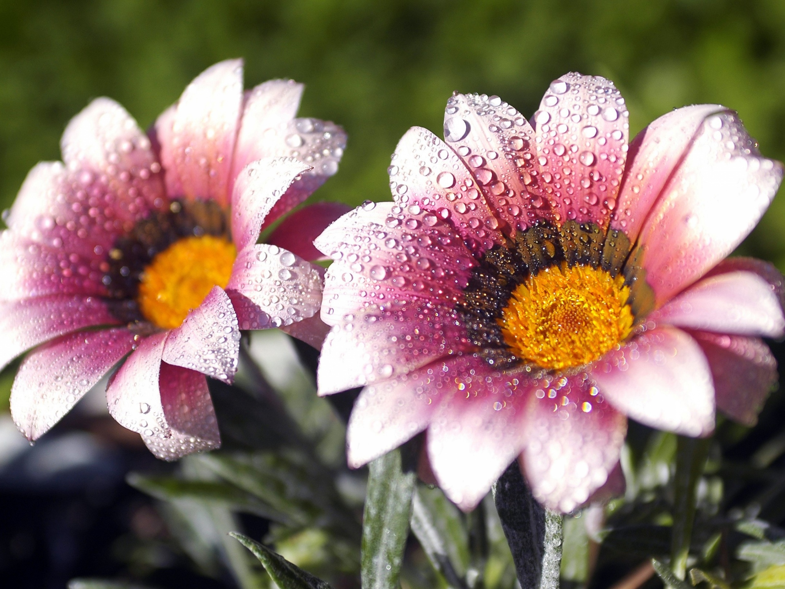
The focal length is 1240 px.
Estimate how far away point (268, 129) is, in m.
0.197
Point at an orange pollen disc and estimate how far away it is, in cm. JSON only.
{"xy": [567, 316], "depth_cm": 19.6}
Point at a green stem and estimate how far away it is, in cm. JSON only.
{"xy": [686, 497], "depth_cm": 20.0}
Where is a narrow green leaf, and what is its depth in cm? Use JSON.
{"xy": [204, 493], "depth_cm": 23.8}
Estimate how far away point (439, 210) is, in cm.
18.0
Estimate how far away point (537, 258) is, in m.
0.197
